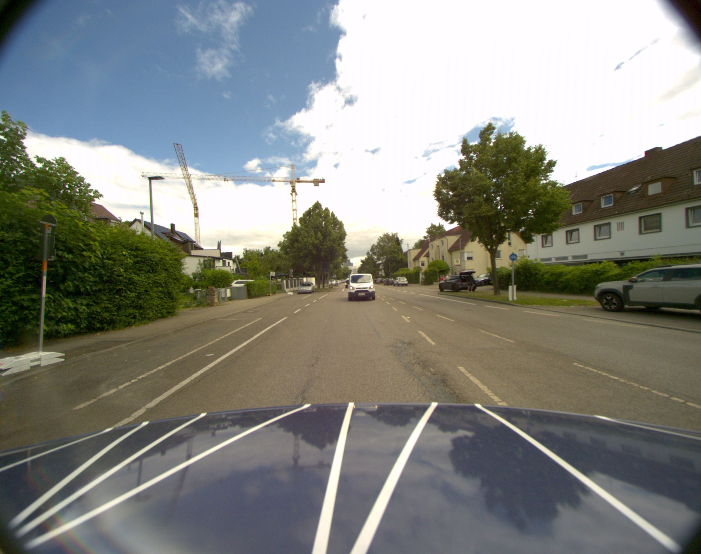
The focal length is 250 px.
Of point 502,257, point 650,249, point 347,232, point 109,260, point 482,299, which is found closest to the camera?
point 109,260

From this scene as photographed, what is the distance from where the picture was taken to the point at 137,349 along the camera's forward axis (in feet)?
21.5

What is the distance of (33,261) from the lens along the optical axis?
4.78m

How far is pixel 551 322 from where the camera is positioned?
28.2ft

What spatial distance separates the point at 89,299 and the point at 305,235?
88.1 ft

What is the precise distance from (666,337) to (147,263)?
52.1ft

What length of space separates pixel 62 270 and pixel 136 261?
251cm

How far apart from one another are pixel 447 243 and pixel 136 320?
42983 millimetres

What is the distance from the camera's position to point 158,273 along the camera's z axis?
375 inches

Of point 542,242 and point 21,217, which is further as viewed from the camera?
point 542,242

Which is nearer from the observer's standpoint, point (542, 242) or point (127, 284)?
point (127, 284)

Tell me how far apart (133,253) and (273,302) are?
1112cm

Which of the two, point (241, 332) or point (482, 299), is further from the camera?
point (482, 299)

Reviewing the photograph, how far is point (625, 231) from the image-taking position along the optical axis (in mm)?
20698

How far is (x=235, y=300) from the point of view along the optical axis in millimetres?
20550

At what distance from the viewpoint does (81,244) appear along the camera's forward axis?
22.6 ft

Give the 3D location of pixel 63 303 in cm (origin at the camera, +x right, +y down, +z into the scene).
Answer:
(-779, 64, 664)

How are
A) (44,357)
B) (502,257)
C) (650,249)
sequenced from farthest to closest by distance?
(502,257)
(650,249)
(44,357)

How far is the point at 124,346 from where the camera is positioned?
21.6 feet

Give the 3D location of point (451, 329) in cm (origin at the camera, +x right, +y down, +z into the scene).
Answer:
(312, 157, 772)

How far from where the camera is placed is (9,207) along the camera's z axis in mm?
5432

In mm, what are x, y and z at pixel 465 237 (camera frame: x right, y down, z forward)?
(18762, -6934, 40538)

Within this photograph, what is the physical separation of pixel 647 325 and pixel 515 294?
37.4 feet
